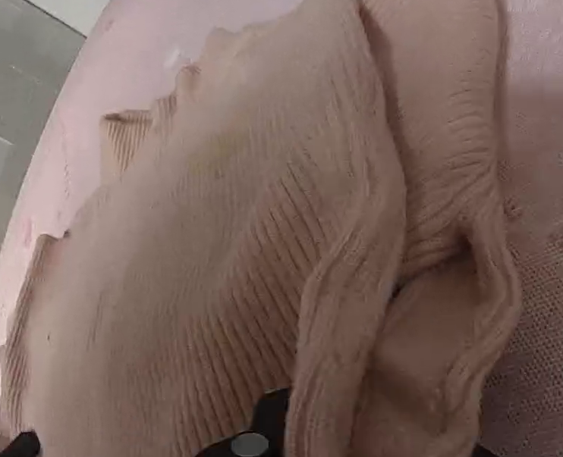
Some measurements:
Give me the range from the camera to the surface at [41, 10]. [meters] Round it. 2.13m
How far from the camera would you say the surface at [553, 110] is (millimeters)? 114mm
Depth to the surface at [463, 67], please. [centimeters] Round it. 14cm
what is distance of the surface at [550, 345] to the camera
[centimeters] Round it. 10cm
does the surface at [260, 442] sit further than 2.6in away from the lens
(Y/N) Y
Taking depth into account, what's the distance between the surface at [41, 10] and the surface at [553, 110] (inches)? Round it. 107in
